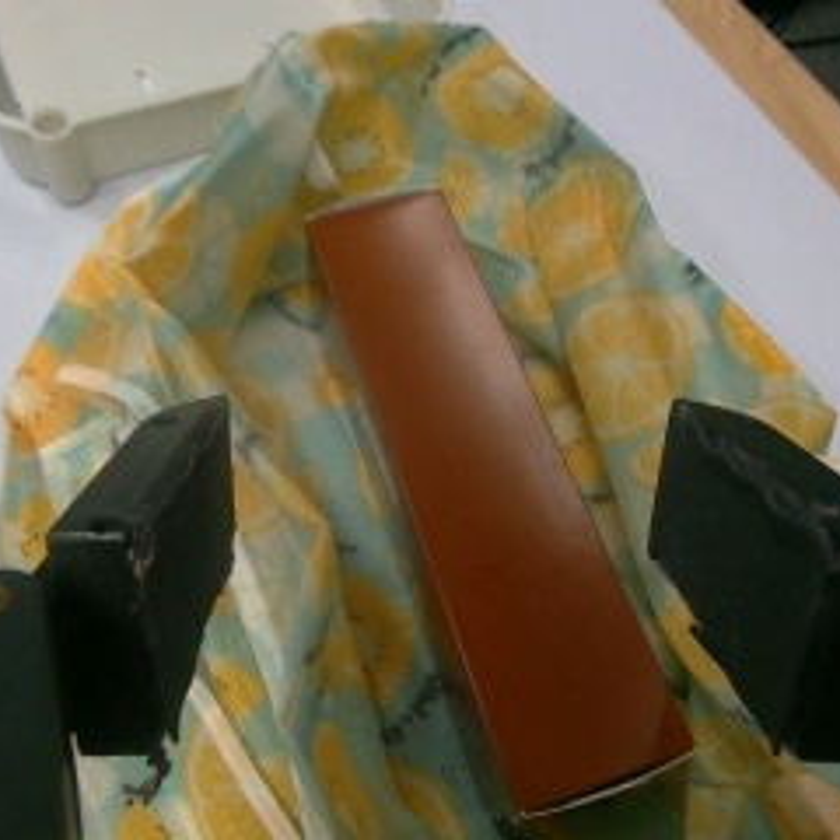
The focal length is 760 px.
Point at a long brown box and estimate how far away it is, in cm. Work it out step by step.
Position in the image: (484, 509)
Opposite edges: (376, 203), (608, 784)
Size in pixels = √((608 − 376)² + (784 − 203)²) = 626 px
Real size ≈ 18.3 cm
Depth = focal length × real size / size in pixels = 760 × 18.3 / 626 = 22.2 cm
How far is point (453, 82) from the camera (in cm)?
27.9
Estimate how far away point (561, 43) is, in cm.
39.4
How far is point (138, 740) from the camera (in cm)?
7.2
